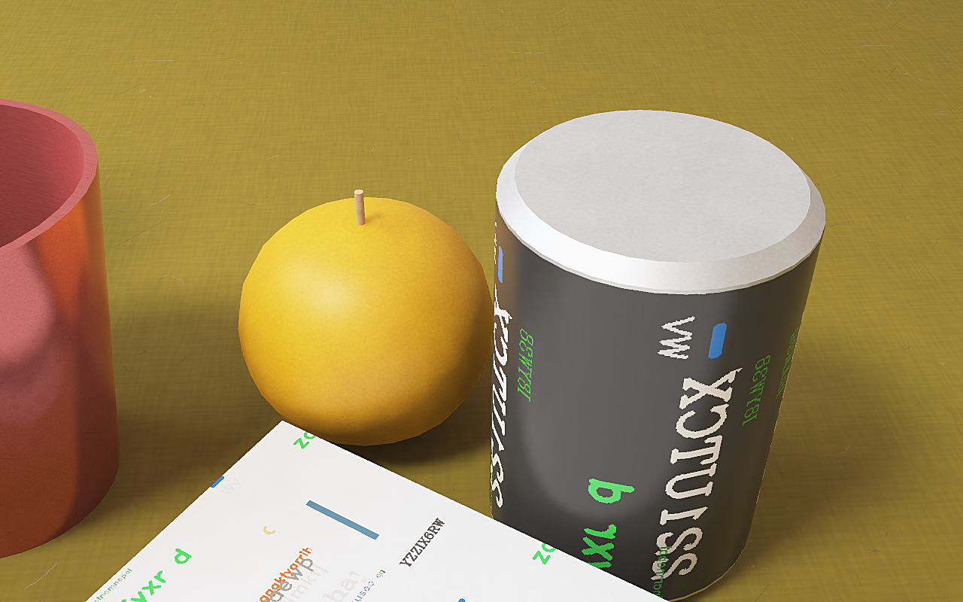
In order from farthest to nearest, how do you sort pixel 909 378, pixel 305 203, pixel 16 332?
pixel 305 203 → pixel 909 378 → pixel 16 332

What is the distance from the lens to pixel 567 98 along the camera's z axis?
512mm

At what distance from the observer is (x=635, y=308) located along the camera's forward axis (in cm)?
21.6

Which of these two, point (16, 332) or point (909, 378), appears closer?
point (16, 332)

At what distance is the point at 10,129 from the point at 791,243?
0.680 ft

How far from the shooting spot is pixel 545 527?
10.53 inches

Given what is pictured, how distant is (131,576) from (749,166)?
0.174 m

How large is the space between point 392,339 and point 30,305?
0.089 metres

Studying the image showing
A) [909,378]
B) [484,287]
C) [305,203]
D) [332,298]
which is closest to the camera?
[332,298]

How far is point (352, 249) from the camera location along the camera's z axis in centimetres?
28.8

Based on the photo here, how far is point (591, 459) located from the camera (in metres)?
0.245

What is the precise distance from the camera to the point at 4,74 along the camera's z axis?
20.70 inches

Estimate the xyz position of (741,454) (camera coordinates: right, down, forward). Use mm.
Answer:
(61, 36, 250)

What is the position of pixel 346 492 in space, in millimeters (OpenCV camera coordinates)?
(-35, 49, 273)

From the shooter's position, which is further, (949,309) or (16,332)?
(949,309)

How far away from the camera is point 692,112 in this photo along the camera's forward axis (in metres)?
0.501

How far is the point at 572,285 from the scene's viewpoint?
220 millimetres

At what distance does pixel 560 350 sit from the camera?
0.760 feet

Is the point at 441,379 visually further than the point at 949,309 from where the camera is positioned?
No

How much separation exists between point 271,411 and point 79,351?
0.080 meters

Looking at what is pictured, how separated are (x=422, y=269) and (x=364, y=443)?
0.055 metres

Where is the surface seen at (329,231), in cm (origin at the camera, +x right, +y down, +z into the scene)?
(-4.2, -1.9, 29.4)

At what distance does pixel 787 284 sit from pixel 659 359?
0.031 m
